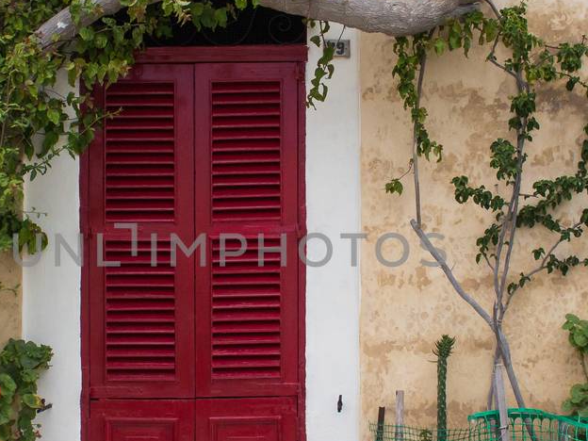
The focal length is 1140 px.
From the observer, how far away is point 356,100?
5837 millimetres

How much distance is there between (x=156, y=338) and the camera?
19.2ft

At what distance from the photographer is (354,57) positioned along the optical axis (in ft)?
19.2

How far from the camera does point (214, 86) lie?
5.87m

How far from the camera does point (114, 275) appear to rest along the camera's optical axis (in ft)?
19.2

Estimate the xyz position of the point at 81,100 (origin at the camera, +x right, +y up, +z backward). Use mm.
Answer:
(-1031, 582, -5505)

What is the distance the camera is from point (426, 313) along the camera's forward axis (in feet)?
19.1

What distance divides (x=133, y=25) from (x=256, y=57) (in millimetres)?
669

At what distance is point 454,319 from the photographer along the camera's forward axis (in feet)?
19.1

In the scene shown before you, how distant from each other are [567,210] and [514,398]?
983 millimetres

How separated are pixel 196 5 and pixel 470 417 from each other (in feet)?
7.97

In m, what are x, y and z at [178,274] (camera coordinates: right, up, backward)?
(-0.60, -0.28, -5.85)

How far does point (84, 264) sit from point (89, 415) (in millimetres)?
774

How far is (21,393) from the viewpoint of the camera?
5.59 meters

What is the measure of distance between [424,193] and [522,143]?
54cm

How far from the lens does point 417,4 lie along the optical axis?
216 inches

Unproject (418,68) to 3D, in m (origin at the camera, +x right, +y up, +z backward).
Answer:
(0.62, 0.76, -5.79)

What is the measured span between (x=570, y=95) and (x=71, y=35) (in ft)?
8.20
